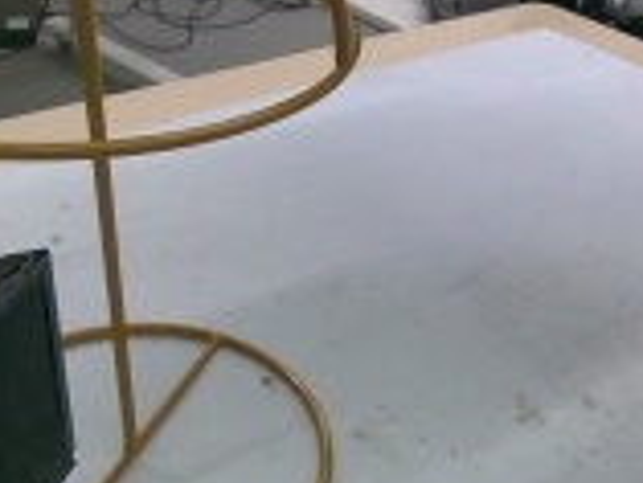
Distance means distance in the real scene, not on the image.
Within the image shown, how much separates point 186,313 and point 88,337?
1.89 inches

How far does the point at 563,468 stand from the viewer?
1.199ft

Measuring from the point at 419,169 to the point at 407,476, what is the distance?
0.262 metres

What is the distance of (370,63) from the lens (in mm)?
723

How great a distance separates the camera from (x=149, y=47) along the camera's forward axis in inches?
95.05

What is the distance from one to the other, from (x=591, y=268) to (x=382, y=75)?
0.277 m

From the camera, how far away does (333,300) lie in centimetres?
45.4

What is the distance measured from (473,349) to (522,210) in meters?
0.141

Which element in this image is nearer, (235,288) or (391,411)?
(391,411)

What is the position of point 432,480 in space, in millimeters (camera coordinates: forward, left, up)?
(357, -45, -97)

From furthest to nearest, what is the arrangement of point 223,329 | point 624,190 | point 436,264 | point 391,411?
point 624,190 > point 436,264 > point 223,329 > point 391,411

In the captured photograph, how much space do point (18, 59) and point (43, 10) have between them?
0.627 ft

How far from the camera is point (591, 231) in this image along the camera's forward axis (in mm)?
525

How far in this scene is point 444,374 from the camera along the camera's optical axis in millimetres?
410

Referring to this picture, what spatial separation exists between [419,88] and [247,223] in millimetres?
238

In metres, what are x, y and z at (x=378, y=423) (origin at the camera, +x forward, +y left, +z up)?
(0.382, -0.026, -0.078)

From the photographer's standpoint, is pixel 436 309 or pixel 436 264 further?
pixel 436 264

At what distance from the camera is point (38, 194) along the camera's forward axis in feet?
1.715

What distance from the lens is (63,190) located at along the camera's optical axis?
1.729 ft

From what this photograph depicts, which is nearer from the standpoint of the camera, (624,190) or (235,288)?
(235,288)

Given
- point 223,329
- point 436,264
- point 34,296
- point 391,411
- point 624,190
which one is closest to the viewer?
point 34,296

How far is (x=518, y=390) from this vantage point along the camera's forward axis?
40.4 centimetres

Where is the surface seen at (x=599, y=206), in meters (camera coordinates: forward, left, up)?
(0.551, -0.177, 0.022)
